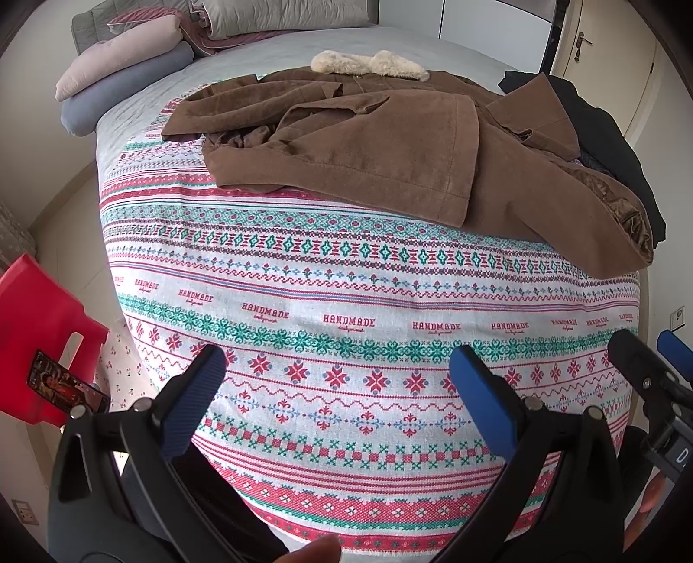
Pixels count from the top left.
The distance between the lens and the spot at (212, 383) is 9.4 centimeters.
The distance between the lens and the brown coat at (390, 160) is 23.0 centimeters.
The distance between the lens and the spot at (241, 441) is 15.9 centimeters.
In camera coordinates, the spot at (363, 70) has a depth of 40.2 centimeters.
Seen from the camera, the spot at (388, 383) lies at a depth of 17.7 centimeters.
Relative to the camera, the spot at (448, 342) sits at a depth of 18.8 centimeters.
